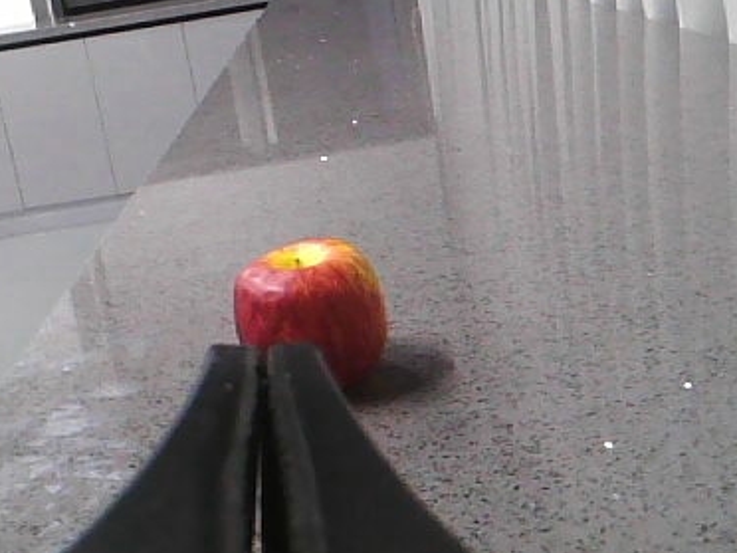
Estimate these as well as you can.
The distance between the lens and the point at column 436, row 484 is 0.381 m.
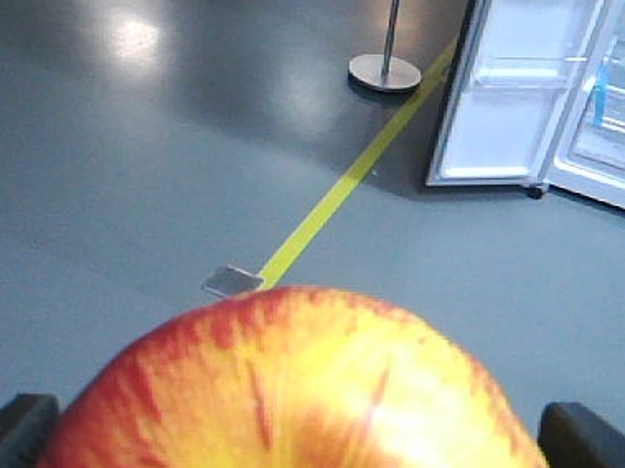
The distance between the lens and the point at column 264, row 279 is 2.011 m.
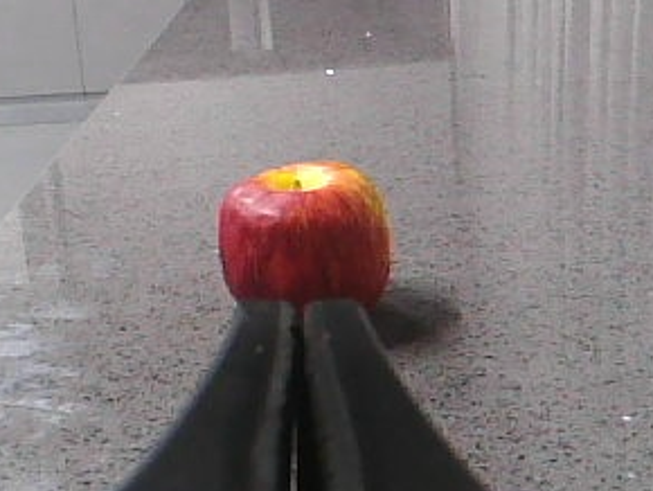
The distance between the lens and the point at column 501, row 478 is 0.362 m.
